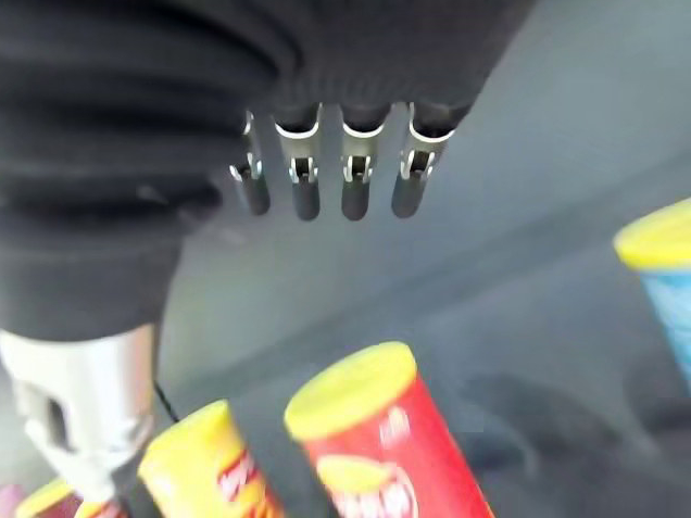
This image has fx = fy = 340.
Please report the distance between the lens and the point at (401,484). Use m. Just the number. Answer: 0.141
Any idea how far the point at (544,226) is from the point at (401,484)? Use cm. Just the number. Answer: 25.6
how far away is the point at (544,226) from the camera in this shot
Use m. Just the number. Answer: 0.309
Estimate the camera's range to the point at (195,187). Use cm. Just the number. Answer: 6.5
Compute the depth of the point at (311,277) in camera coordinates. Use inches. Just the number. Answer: 14.7
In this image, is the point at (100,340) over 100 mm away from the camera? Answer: No.
